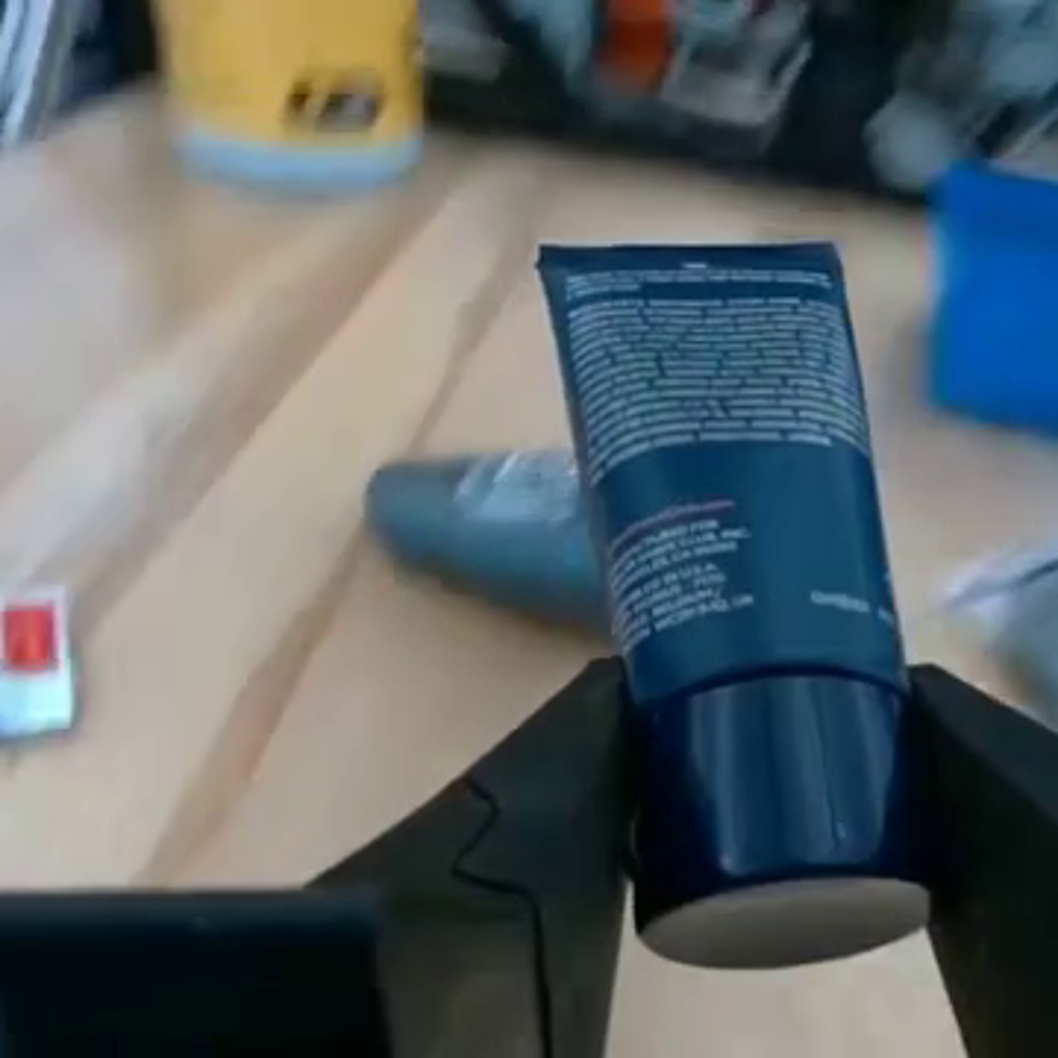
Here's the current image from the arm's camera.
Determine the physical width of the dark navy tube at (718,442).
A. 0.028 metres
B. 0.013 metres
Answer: A.
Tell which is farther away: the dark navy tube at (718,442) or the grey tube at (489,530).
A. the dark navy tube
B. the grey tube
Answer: B.
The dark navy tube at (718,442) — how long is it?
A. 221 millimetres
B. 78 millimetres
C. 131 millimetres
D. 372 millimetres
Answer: B.
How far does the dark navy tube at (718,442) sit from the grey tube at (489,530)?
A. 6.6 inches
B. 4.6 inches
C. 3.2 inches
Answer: B.
